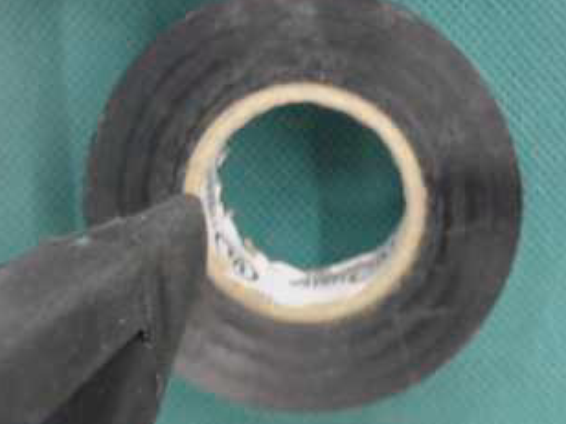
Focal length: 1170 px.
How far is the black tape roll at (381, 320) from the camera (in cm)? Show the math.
Actual size: about 6.5 cm
Edges: (200, 9), (422, 377)
Size in the image = sqrt((422 - 200)^2 + (377 - 9)^2) = 430 px
Distance = focal length * actual size / size in the image = 1170 * 6.5 / 430 = 17.7 cm
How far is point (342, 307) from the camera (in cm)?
18.0
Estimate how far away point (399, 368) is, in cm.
18.1
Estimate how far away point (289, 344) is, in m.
0.181
